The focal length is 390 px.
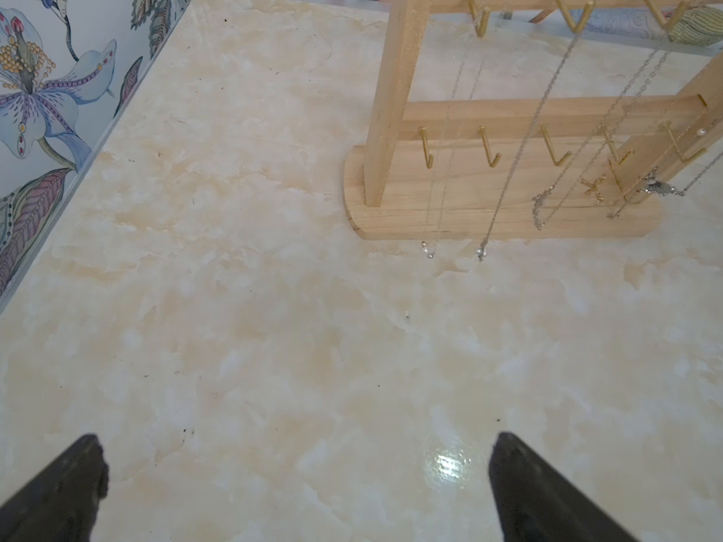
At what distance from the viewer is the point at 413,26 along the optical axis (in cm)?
19.8

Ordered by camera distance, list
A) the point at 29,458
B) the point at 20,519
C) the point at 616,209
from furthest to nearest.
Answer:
1. the point at 616,209
2. the point at 29,458
3. the point at 20,519

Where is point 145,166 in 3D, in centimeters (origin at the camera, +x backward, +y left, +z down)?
(-33.7, 20.2, -9.2)

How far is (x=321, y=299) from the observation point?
306 millimetres

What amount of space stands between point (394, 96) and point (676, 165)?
22.0cm

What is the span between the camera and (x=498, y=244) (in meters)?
0.34

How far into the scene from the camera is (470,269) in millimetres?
329

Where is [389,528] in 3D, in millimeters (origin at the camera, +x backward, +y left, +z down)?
(-257, -14, 143)

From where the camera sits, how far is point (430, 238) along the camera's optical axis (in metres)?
0.34

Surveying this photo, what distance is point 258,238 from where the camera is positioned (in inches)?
12.60

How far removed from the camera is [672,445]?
0.969ft

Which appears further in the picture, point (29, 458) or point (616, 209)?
point (616, 209)

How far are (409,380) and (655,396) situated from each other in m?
0.16

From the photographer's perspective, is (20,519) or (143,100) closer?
(20,519)

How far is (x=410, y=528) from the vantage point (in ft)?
0.85

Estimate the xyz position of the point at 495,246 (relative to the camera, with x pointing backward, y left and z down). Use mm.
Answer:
(-339, -105, -21)

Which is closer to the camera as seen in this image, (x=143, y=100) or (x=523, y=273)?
(x=523, y=273)

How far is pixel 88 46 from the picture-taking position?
35.9 centimetres

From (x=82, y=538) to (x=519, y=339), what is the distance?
0.937 feet

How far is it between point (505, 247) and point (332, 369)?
16.7cm

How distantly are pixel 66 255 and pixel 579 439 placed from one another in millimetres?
399

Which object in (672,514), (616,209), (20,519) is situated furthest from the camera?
(616,209)

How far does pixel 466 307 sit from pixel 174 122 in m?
0.31
